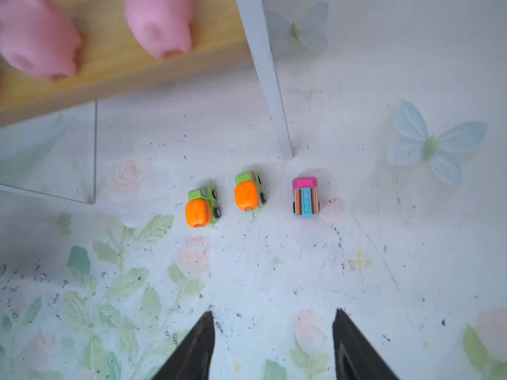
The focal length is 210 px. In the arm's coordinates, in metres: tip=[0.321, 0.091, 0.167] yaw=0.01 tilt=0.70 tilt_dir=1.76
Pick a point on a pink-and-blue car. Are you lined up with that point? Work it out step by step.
Pink-and-blue car: pixel (305, 197)
Where the gripper would land, going straight down: (292, 278)
Offset right in the picture ≈ 0.018 m
Offset up in the picture ≈ 0.081 m
Picture right, in the arm's axes = (cos(yaw), sin(yaw)) = (cos(0.01), sin(0.01)) = (1.000, 0.010)
Picture up, in the arm's axes = (-sin(yaw), cos(yaw)) = (-0.010, 1.000)
Move = offset right × picture right + offset up × picture up = 0.018 × (1.000, 0.010) + 0.081 × (-0.010, 1.000) = (0.017, 0.081) m
New position = tip + move = (0.321, 0.091) + (0.017, 0.081) = (0.338, 0.172) m
Length of the move = √(0.017² + 0.081²) = 0.083 m
Lined up (within 0.02 m)? 0.083 ≥ 0.02, so no
